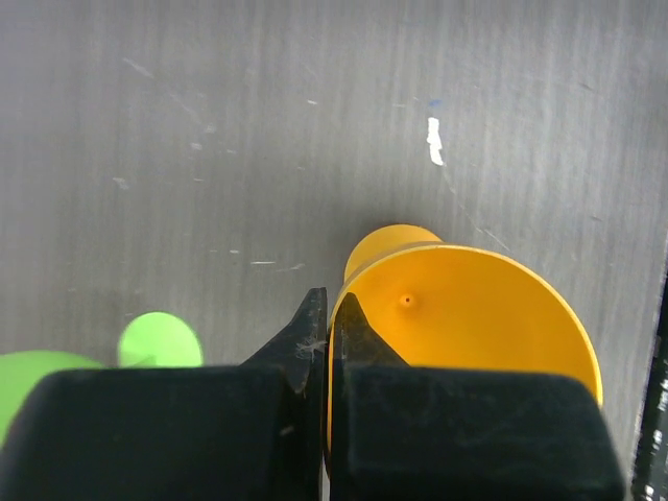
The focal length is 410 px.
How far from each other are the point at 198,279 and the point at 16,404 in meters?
0.149

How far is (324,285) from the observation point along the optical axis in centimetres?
29.9

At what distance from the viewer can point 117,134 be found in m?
0.324

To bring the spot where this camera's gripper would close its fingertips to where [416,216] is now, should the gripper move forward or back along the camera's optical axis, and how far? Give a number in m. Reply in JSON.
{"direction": "forward", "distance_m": 0.134}

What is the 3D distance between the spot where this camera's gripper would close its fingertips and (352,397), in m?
0.109

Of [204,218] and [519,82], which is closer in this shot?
[519,82]

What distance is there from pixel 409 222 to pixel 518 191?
2.90 inches

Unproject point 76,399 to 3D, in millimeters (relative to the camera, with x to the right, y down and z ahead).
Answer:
(-21, 12, 32)

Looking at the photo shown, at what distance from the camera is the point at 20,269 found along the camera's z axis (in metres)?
0.350

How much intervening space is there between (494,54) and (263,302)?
23.5 centimetres

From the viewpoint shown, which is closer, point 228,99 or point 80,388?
point 80,388

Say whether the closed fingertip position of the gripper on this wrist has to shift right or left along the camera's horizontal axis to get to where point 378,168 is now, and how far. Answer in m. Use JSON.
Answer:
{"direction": "right", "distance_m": 0.033}

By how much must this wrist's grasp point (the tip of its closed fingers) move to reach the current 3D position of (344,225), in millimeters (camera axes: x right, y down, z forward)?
(10, -36, 144)

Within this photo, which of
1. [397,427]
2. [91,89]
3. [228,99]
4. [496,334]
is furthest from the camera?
[91,89]

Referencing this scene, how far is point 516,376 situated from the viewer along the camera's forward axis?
3.4cm

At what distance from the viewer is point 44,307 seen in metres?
0.348

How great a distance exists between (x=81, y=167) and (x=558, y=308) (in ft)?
1.172

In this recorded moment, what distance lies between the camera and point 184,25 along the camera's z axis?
30.7cm

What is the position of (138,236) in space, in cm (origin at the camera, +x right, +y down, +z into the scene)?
(-15.7, -1.3, 32.6)

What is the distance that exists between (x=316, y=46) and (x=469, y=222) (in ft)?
0.538

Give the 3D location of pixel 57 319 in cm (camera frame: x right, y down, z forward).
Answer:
(-23.7, 5.8, 34.6)

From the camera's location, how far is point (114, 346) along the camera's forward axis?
337 mm

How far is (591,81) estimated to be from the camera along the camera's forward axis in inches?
10.11

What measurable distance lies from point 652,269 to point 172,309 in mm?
339

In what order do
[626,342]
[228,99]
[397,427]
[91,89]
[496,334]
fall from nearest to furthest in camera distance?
[397,427], [496,334], [626,342], [228,99], [91,89]

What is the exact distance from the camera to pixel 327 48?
0.944 ft

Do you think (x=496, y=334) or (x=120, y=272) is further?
(x=120, y=272)
